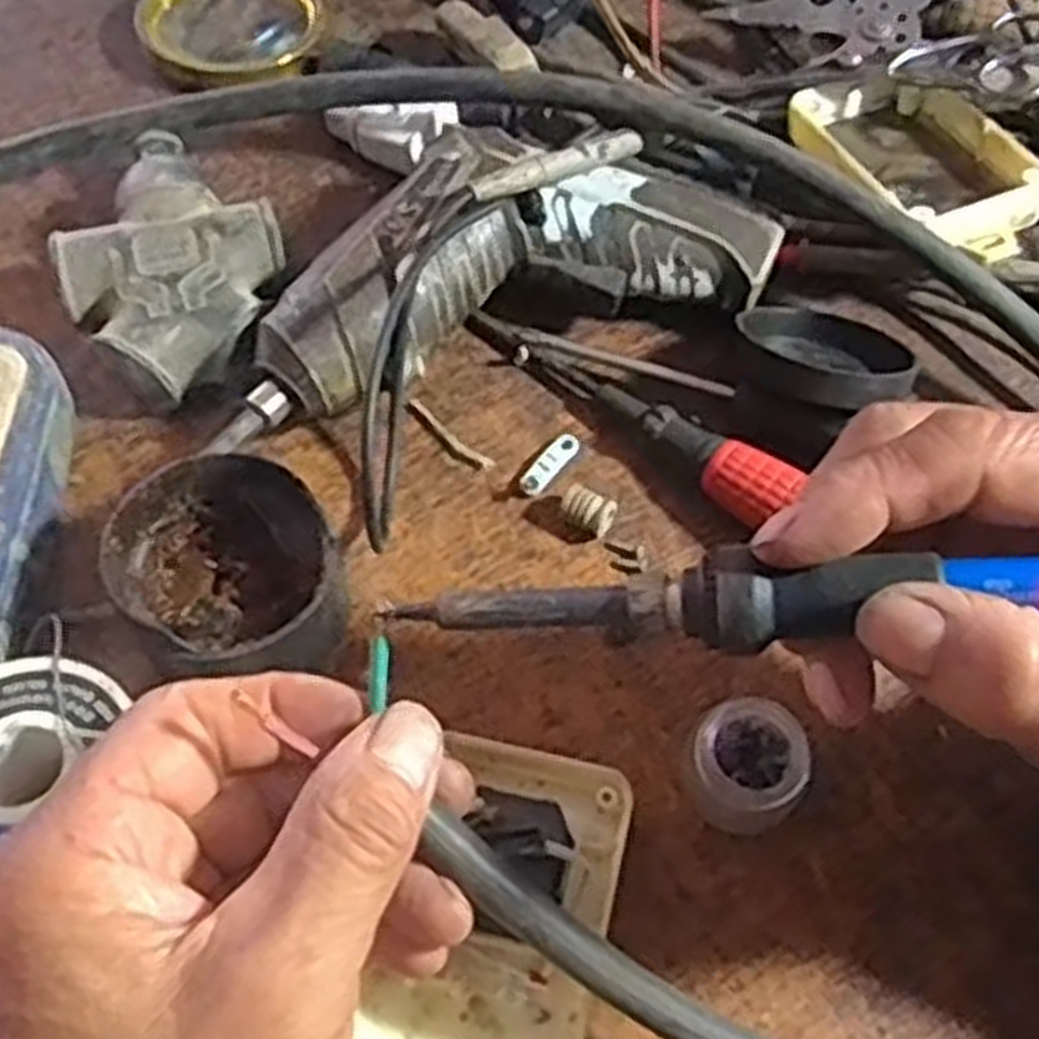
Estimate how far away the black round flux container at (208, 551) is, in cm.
32.5
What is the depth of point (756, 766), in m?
0.312
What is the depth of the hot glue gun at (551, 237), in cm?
37.7
